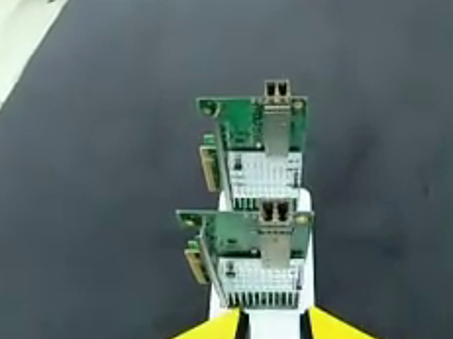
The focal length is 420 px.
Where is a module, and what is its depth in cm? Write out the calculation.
Position in the image: (253, 151)
Opposite edges: (200, 147), (304, 143)
Size in the image = sqrt((304 - 200)^2 + (147 - 143)^2) = 104 px
Real size: about 6.6 cm
Depth = focal length * real size / size in the image = 420 * 6.6 / 104 = 26.7 cm
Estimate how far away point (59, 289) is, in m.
0.31
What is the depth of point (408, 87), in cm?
45.4
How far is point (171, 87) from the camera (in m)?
0.45
